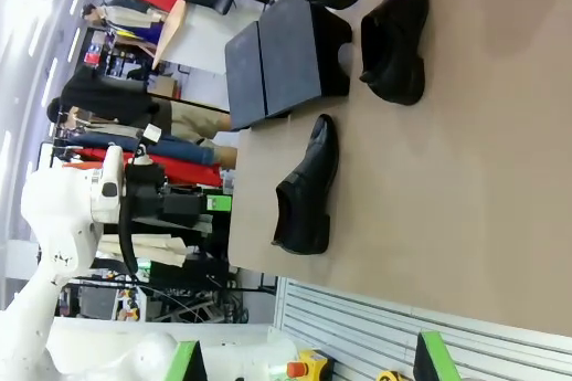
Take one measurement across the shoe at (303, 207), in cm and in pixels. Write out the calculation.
Actual size: about 24.1 cm
Edges: (298, 253), (312, 130)
Apparent size = sqrt((312 - 298)^2 + (253 - 130)^2) = 124 px
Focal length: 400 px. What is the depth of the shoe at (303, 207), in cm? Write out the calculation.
Distance from the camera = focal length * actual size / apparent size = 400 * 24.1 / 124 = 77.7 cm
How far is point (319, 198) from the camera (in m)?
0.732
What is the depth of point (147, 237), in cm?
186.3
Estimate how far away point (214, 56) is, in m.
3.602
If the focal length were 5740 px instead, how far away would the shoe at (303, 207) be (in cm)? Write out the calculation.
Distance from the camera = focal length * actual size / apparent size = 5740 * 24.1 / 124 = 1115.6 cm
